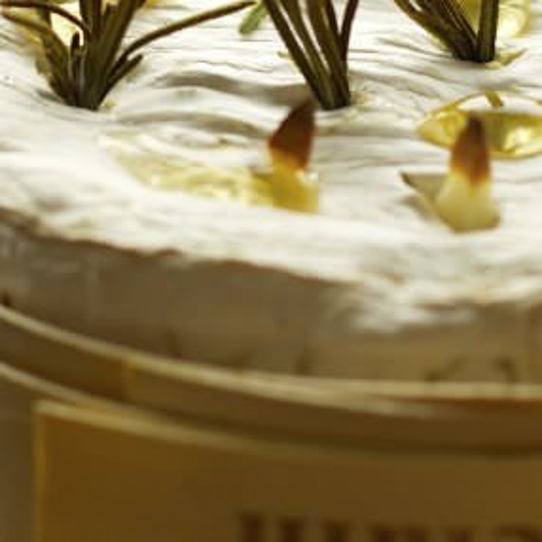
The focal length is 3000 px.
Seen from the camera, the rosemary sprig @ (x=93, y=27) lies at a depth of 13 in.
